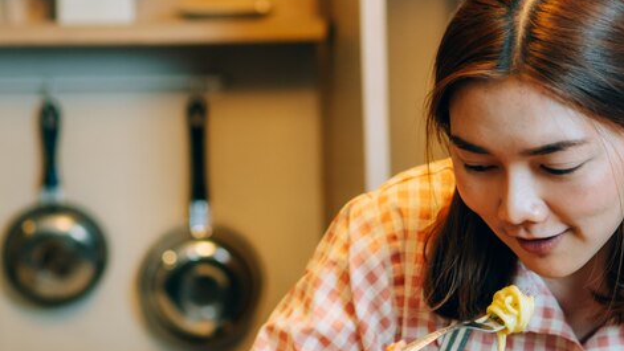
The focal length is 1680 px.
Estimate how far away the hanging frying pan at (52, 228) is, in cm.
289.5
